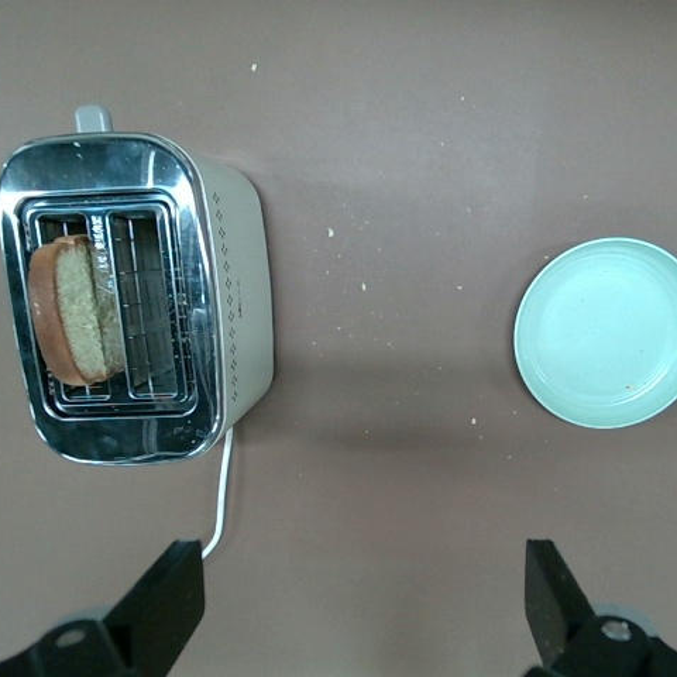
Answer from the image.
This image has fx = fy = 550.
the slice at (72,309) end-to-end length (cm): 10.2
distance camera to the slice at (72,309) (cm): 37.0
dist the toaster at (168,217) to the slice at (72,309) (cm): 9.0
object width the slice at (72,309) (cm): 5.9
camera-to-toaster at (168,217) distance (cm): 38.9
